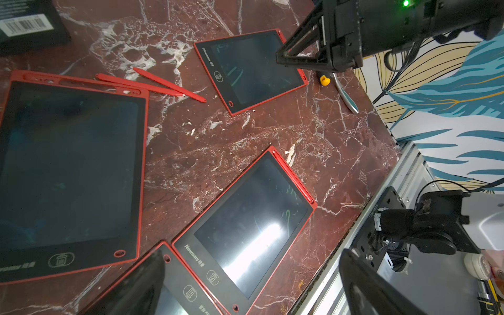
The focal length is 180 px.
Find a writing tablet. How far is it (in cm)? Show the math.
Position in the image: (74, 129)
Edge pixels: (65, 273), (76, 78)
Apparent span = √((76 − 65)² + (273 − 78)²) = 195 px
Real span ≈ 22.5 cm
Depth = focal length × real span / apparent span = 180 × 22.5 / 195 = 20.8 cm
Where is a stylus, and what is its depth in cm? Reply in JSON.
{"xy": [142, 72], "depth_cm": 27.4}
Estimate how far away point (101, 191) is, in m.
0.22
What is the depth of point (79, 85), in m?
0.24
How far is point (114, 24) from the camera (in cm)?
27.6
